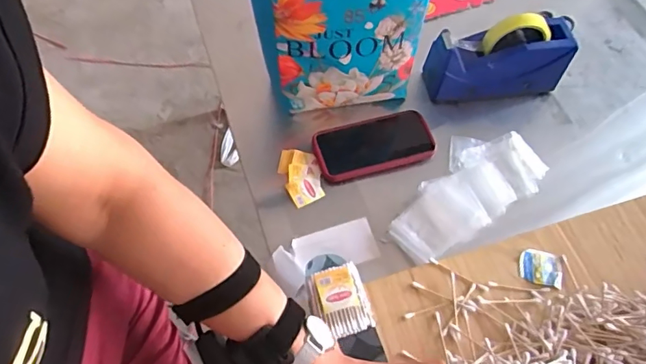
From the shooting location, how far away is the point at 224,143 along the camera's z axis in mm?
1259

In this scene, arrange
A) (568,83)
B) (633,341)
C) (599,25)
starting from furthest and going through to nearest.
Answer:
(599,25) → (568,83) → (633,341)

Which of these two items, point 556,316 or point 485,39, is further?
point 485,39

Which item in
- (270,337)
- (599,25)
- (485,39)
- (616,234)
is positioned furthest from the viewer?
(599,25)

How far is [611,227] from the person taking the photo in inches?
24.28

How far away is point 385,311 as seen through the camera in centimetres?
53.2

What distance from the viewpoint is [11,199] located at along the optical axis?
25.1 centimetres

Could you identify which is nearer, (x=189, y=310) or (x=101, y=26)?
(x=189, y=310)

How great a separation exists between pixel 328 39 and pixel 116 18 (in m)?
1.125

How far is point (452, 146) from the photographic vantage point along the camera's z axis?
0.717m

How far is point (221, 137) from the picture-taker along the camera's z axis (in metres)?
1.311

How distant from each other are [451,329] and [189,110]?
40.21 inches

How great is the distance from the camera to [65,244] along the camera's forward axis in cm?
39.2

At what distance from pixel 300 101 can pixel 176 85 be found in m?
0.786

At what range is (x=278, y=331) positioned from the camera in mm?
371

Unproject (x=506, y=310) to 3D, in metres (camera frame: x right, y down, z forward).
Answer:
(0.202, 0.142, 0.532)

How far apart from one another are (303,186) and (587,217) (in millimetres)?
376

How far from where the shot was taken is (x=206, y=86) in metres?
1.383

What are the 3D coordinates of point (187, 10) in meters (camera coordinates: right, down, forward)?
(-0.429, -0.544, 1.527)

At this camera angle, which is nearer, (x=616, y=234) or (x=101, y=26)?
(x=616, y=234)

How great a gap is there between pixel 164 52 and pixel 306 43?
973 millimetres

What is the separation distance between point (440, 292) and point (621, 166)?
0.424 metres

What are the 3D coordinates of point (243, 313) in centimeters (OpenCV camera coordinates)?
(-6.1, 10.0, 37.0)
